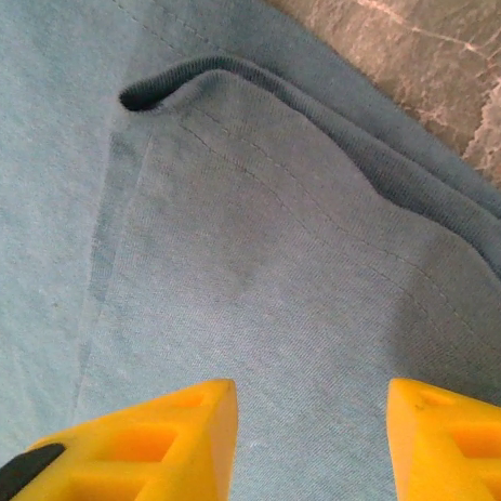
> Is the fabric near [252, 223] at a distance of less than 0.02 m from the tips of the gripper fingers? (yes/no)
No.
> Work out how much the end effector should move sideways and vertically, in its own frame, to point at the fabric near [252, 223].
0.015 m left and 0.029 m up.
